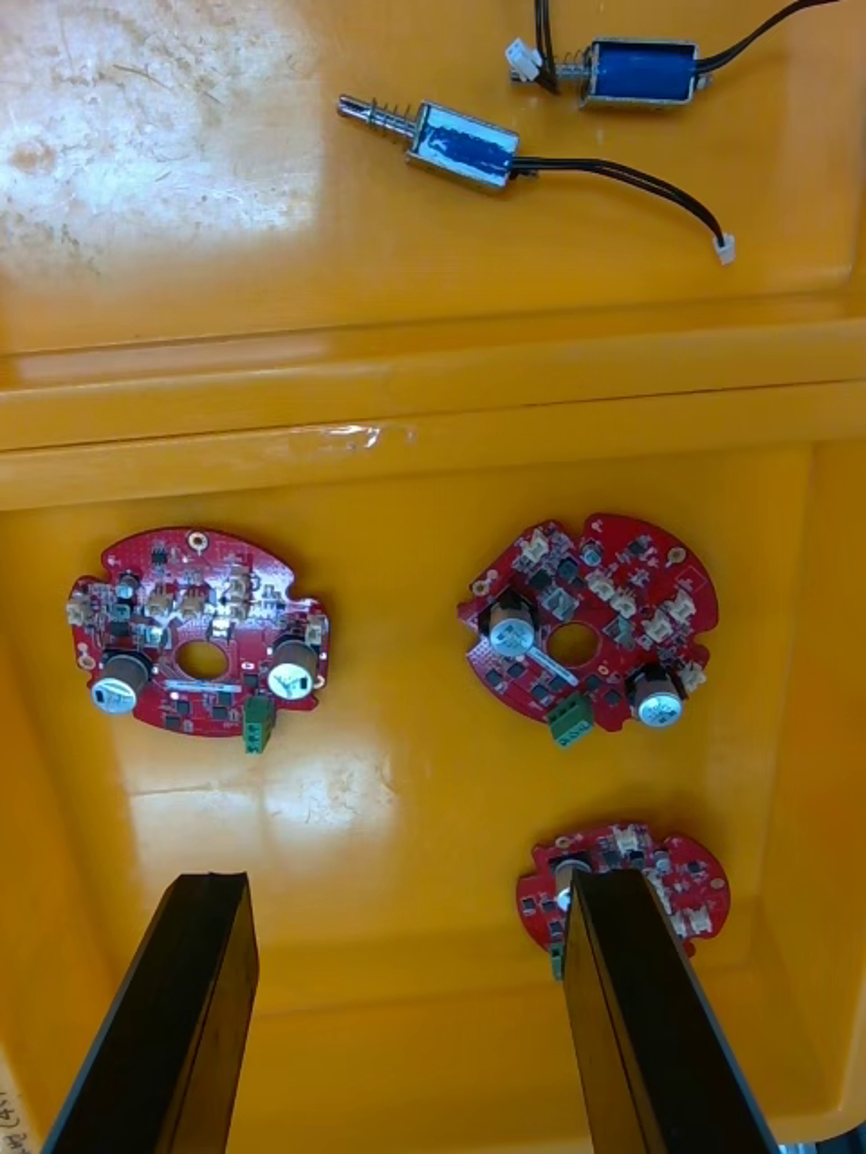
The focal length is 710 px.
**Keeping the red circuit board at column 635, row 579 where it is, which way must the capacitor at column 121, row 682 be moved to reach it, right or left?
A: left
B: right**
B

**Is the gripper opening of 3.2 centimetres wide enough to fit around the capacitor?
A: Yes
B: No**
A

